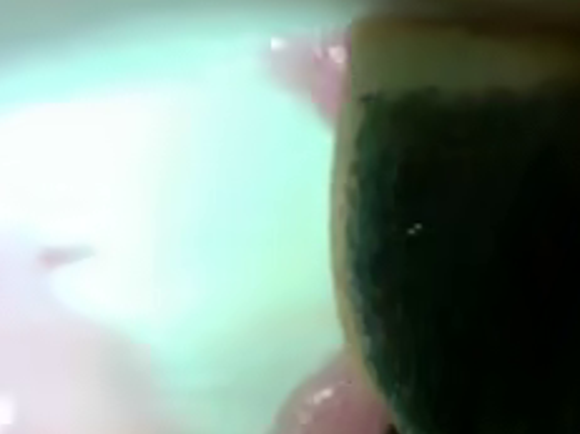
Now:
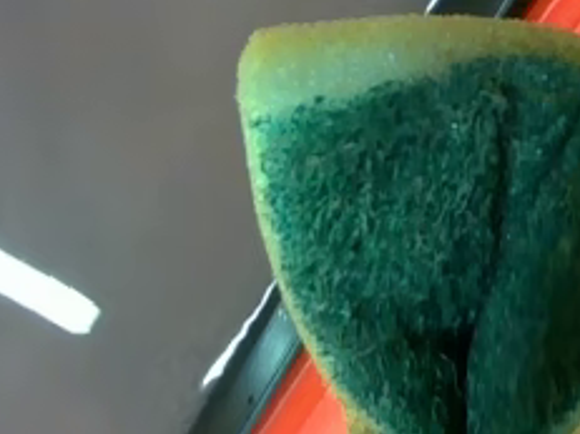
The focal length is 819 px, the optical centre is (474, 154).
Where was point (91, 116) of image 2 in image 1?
out of view
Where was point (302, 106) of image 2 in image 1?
moved
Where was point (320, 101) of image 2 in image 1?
moved
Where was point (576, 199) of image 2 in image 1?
moved
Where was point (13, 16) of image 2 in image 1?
out of view
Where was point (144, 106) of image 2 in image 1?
out of view
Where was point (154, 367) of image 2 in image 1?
out of view
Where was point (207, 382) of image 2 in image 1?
out of view
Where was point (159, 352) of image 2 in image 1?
out of view
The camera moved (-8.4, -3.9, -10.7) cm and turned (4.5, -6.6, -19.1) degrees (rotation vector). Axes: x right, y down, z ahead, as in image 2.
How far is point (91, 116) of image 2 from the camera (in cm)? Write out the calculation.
Same point in image 1: out of view, so can't triangulate
Depth ≈ 17.6 cm
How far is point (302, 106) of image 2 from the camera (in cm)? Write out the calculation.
Same point in image 1: it moved, so can't triangulate
Depth ≈ 8.1 cm
